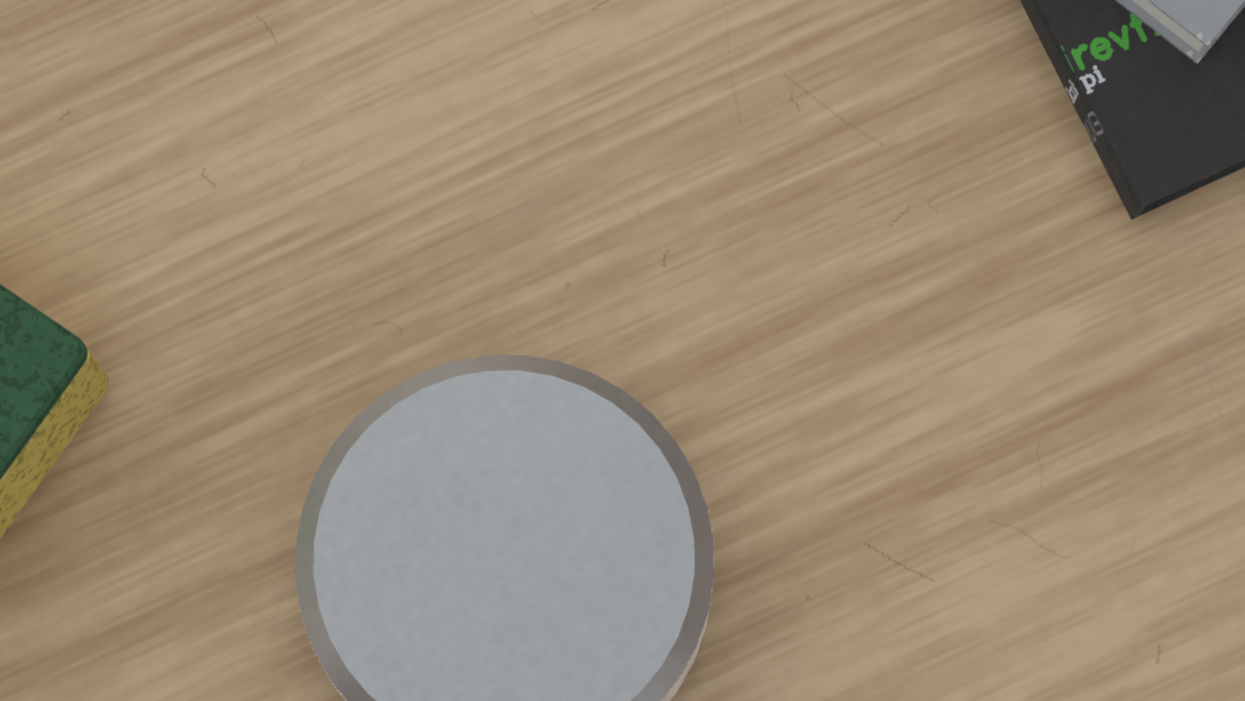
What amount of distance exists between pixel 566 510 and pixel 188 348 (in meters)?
0.097

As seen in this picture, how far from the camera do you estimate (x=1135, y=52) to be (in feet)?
2.609

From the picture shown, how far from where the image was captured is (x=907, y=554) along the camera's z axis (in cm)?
78.5

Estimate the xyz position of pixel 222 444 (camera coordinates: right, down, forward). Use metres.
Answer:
(-0.085, 0.020, 0.790)

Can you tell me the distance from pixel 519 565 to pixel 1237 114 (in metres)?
0.183

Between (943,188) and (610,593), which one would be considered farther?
(943,188)

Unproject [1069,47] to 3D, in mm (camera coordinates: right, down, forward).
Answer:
(95, -65, 795)

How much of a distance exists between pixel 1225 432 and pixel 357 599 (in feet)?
0.620

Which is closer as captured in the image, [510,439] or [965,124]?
[510,439]

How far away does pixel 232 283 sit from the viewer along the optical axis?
79.7 centimetres

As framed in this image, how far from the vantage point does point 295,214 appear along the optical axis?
0.799m

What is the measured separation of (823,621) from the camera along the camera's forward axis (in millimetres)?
783

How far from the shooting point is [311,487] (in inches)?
29.78

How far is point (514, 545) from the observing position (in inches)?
29.55

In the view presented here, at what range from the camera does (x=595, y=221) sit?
79.9cm
